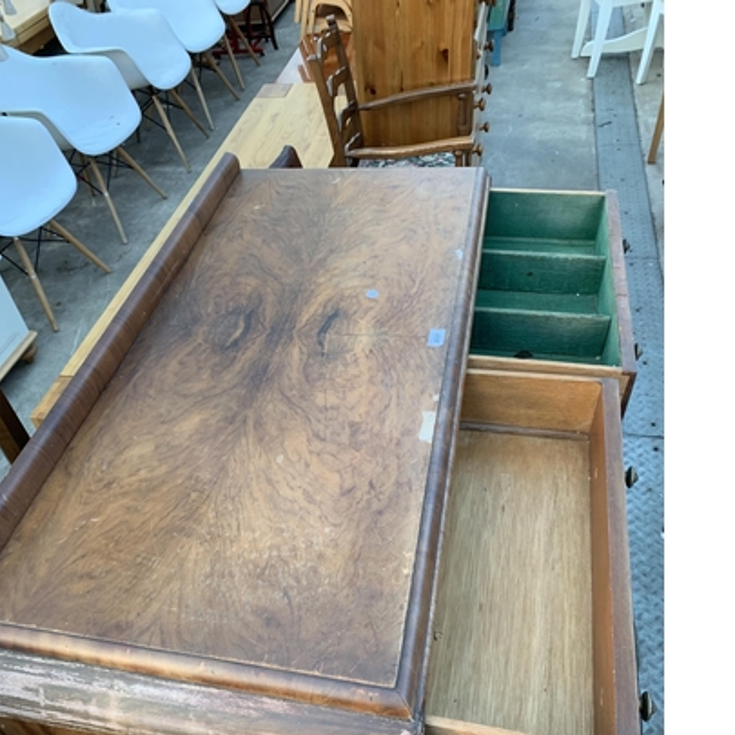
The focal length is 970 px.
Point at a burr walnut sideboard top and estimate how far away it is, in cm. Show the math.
Position in the image: (256, 445)
Opposite edges: (126, 668), (420, 173)
Size in the image = √((420 - 126)² + (668 - 173)²) = 576 px
Real size ≈ 87.0 cm
Depth = focal length × real size / size in the image = 970 × 87.0 / 576 = 146.5 cm
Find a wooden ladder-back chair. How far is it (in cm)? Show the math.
Position in the image: (352, 109)
Opposite edges: (307, 66), (472, 147)
Size in the image = √((472 - 307)² + (147 - 66)²) = 184 px
Real size ≈ 51.6 cm
Depth = focal length × real size / size in the image = 970 × 51.6 / 184 = 272.0 cm
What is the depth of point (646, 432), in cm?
254.8
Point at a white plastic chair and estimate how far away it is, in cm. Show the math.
Position in the image: (28, 189)
Opposite edges: (8, 117), (57, 329)
Size in the image = √((57 - 8)² + (329 - 117)²) = 218 px
Real size ≈ 67.2 cm
Depth = focal length × real size / size in the image = 970 × 67.2 / 218 = 299.0 cm
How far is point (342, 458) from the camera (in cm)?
144.7
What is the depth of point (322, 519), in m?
1.382
